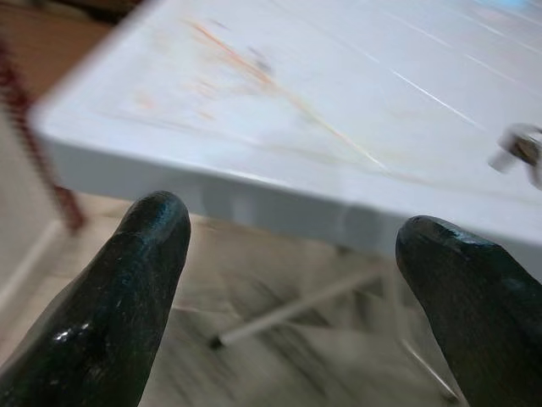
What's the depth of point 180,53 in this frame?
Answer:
The camera sees point 180,53 at a depth of 282 mm.
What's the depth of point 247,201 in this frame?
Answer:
The camera sees point 247,201 at a depth of 210 mm.
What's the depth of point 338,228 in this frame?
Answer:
The camera sees point 338,228 at a depth of 210 mm.
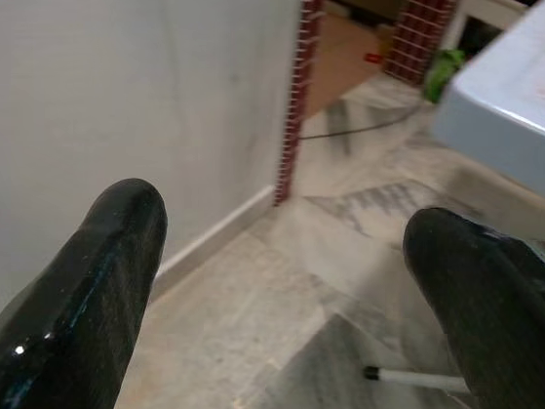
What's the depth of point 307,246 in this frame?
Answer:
The camera sees point 307,246 at a depth of 1070 mm.
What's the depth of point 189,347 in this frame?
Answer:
The camera sees point 189,347 at a depth of 872 mm.
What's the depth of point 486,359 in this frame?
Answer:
The camera sees point 486,359 at a depth of 74 mm.
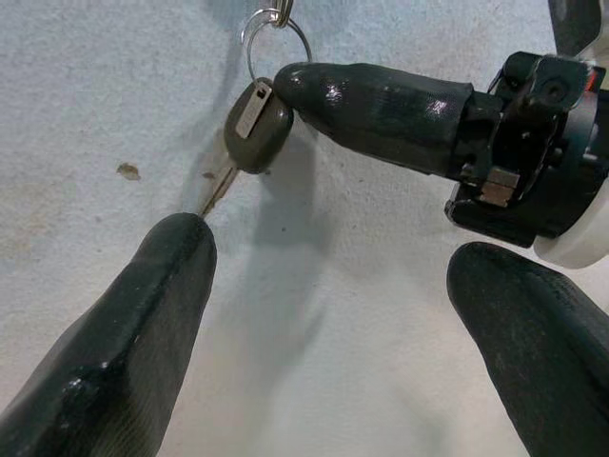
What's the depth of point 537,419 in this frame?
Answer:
The camera sees point 537,419 at a depth of 69 mm.
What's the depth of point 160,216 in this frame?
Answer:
The camera sees point 160,216 at a depth of 183 mm.
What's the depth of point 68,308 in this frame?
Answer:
The camera sees point 68,308 at a depth of 189 mm.
